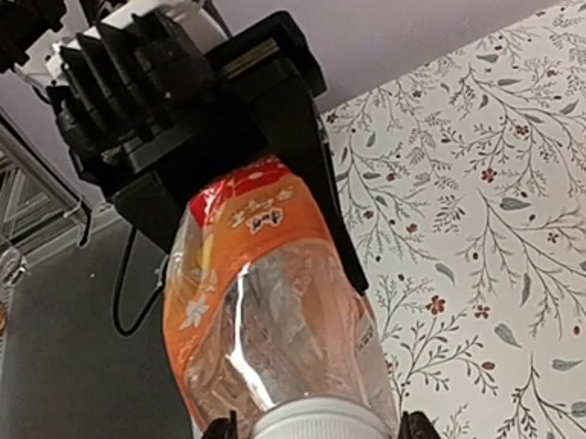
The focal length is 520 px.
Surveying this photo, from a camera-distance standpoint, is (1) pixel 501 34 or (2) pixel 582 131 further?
(1) pixel 501 34

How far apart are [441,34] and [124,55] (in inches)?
28.30

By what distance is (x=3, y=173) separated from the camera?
1.093 m

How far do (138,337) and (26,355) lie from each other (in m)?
0.218

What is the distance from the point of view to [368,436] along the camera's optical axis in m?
0.086

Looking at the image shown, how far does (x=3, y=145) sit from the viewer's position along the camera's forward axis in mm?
672

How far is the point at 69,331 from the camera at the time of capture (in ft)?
2.210

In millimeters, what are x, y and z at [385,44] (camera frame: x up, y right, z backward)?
(256, 136, -727)

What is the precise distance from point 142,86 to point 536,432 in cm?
40.6

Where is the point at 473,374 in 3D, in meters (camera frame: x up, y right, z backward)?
(-0.138, 0.157, -0.426)

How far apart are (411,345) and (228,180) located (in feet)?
1.189

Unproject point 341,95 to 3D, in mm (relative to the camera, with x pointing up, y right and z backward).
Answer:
(189, 73, -776)

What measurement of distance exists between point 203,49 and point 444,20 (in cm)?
64.0

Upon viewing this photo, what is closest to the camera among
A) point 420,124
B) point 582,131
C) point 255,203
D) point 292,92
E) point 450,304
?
point 255,203

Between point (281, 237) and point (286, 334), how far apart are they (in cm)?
2.8

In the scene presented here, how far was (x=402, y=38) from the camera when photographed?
0.724 m

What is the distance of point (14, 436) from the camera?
1.961ft

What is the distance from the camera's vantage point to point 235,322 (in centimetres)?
12.4

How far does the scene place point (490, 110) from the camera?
0.596 meters

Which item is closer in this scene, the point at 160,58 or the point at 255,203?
the point at 160,58

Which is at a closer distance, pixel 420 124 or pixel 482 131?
pixel 482 131

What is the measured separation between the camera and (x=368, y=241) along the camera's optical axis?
562mm

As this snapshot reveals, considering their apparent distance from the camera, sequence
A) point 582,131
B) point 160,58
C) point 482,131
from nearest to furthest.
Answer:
1. point 160,58
2. point 582,131
3. point 482,131
